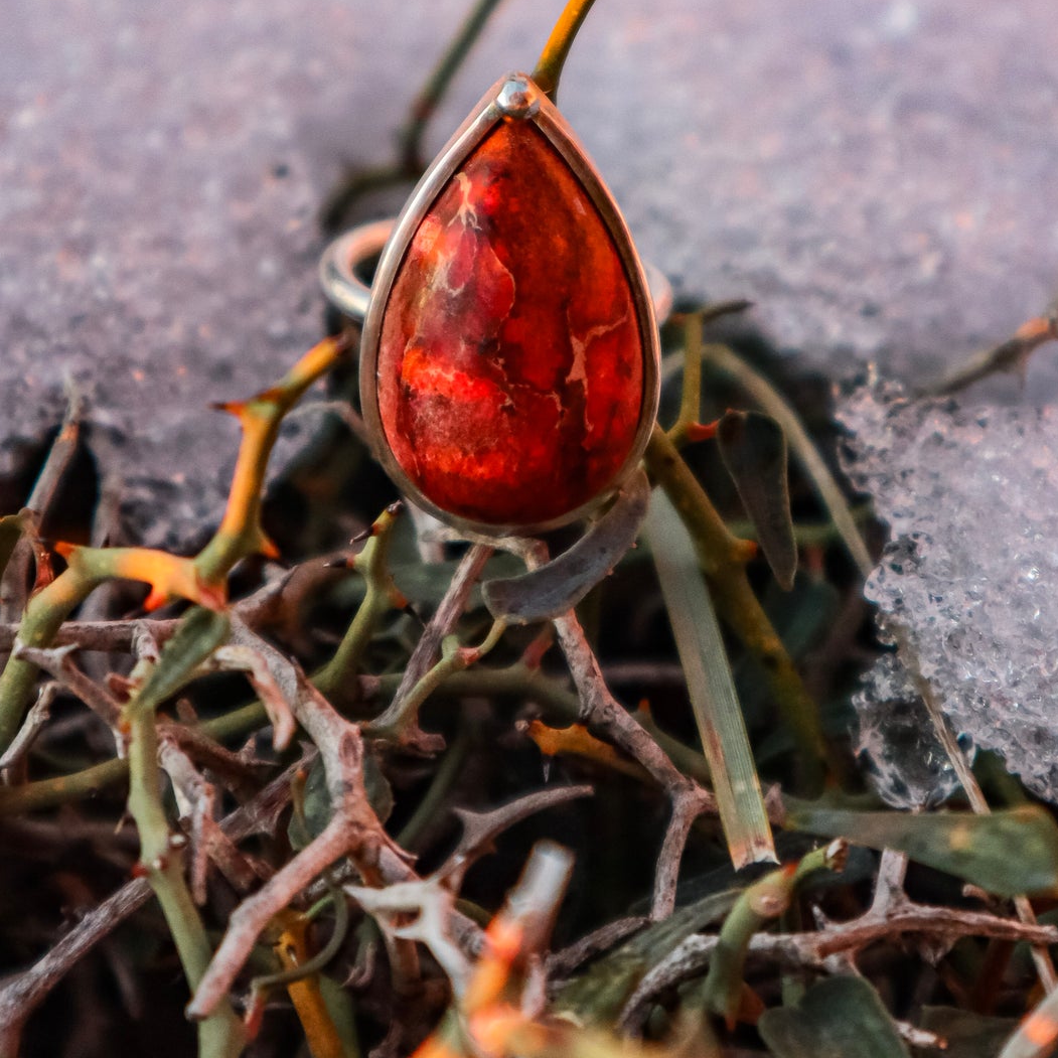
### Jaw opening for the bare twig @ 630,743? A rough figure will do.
2 millimeters.

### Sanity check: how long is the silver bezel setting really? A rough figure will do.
27 millimeters.

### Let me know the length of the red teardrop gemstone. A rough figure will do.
23 millimeters.

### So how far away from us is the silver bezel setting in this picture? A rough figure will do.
124 millimeters.

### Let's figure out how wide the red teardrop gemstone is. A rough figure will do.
15 millimeters.

